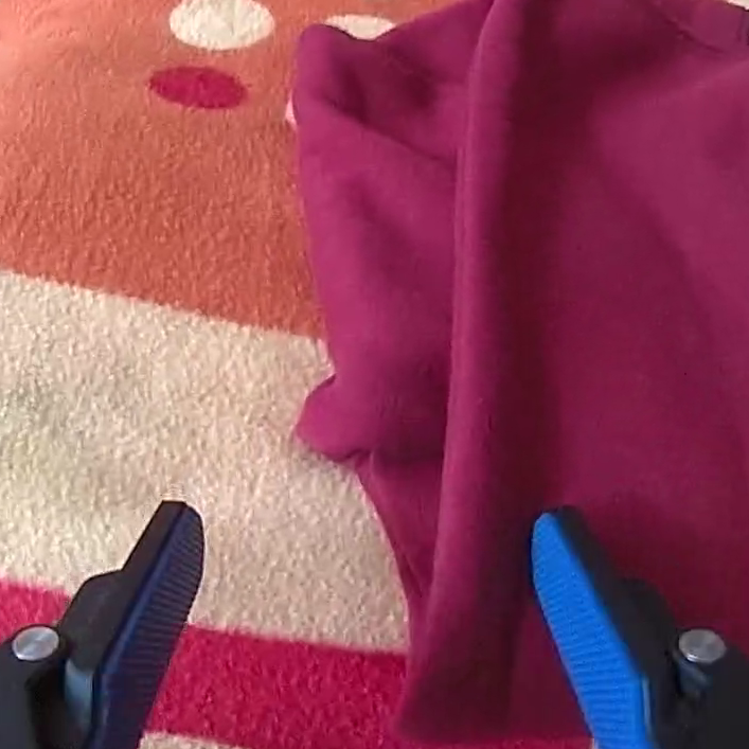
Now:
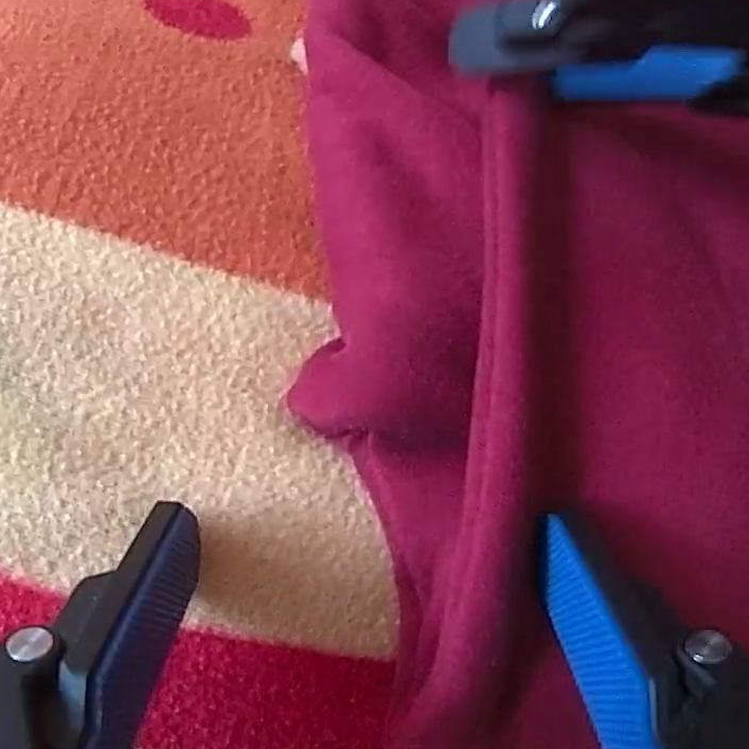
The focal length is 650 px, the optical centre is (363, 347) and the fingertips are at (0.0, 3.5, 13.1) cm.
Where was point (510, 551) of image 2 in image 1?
[490, 552]
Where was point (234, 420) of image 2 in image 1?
[252, 451]
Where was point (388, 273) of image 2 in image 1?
[374, 314]
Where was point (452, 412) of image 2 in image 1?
[437, 432]
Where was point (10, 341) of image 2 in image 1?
[55, 398]
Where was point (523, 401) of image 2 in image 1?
[496, 419]
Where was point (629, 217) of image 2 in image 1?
[600, 239]
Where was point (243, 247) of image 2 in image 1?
[250, 300]
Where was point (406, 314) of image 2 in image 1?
[391, 347]
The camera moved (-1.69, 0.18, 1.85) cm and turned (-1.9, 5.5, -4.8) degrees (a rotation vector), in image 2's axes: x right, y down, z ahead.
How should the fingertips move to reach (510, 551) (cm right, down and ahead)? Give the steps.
Match in image 1: (490, 552)
Lens distortion: small
Corrected for the turn = (490, 552) rotated by (1.9, -5.5, 4.8) degrees = (409, 533)
Parallax in x = 409 - 510 = -101 px
Pixels from centre = 409 - 363 = 46 px
Depth = (focal length × move right - pixels from centre × move ahead) / parallax = (650 × (-1.69) - 46 × 1.85) / (-101) = (-1098.5 - 85.1) / (-101) = -1183.6 / (-101) = 11.7 cm
Right of the camera ≈ 2.8 cm
Down from the camera ≈ 3.9 cm
Offset = (right, down, depth) - fingertips = (2.8, 3.9, 11.7) - (0.0, 3.5, 13.1) = (2.8, 0.4, -1.4) cm
Between the fingers? maybe
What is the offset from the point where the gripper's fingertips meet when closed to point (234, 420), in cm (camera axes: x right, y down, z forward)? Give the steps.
Match in image 1: (252, 451)
Lens distortion: small
Corrected for the turn = (252, 451) rotated by (1.9, -5.5, 4.8) degrees = (180, 419)
Parallax in x = 180 - 234 = -54 px
Pixels from centre = 180 - 363 = -183 px
Depth = (focal length × move right - pixels from centre × move ahead) / parallax = (650 × (-1.69) - (-183) × 1.85) / (-54) = (-1098.5 - (-338.55)) / (-54) = -759.95 / (-54) = 14.1 cm
Right of the camera = (x - centre x) × depth / focal length = (234 - 363) × 14.1 / 650 = -2.8 cm
Down from the camera = (y - centre y) × depth / focal length = (420 - 347) × 14.1 / 650 = 1.6 cm
Offset = (right, down, depth) - fingertips = (-2.8, 1.6, 14.1) - (0.0, 3.5, 13.1) = (-2.8, -1.9, 1.0) cm
Between the fingers? no
